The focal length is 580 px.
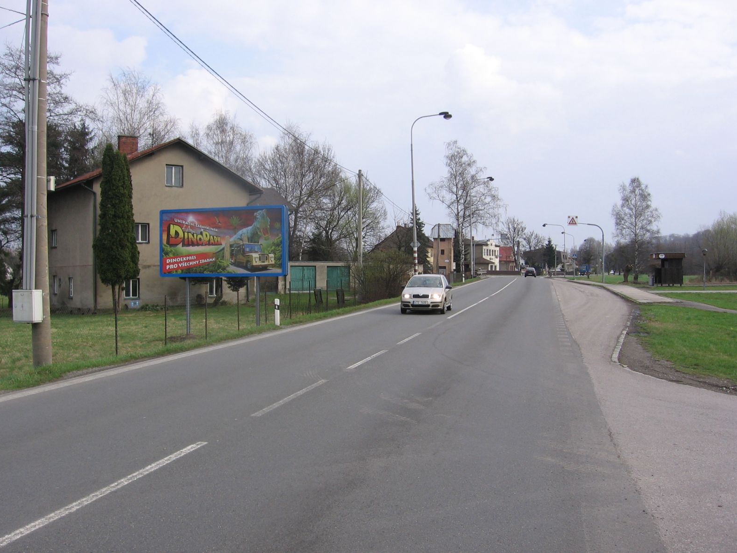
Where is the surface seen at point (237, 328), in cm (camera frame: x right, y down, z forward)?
(-481, 189, 2110)

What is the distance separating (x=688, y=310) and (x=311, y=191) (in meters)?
33.6

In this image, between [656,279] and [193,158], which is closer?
[193,158]

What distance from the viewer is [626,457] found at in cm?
556

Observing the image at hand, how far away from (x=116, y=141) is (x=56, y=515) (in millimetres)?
45108

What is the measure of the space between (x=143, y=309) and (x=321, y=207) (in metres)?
23.2

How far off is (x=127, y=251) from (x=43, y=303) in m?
21.2

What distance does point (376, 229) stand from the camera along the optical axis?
61.0 meters

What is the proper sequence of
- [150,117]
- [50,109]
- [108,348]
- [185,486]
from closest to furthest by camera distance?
[185,486] → [108,348] → [50,109] → [150,117]

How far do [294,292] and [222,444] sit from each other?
1557 inches

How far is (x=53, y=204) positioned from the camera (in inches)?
1412

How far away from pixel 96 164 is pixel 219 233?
1162 inches

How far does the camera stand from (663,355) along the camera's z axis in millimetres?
12444

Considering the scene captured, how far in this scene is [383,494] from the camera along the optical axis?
14.8 feet

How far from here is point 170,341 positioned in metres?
16.8

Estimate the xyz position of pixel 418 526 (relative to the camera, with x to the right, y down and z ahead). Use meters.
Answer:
(0.35, 1.71, 3.96)

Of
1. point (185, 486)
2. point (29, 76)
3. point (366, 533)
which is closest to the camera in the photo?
point (366, 533)

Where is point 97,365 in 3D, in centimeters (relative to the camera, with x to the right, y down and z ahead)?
(-501, 164, 1069)

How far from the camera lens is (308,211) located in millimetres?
51632

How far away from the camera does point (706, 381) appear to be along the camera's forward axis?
32.0ft

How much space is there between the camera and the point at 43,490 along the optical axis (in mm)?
4558

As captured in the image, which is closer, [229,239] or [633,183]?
[229,239]
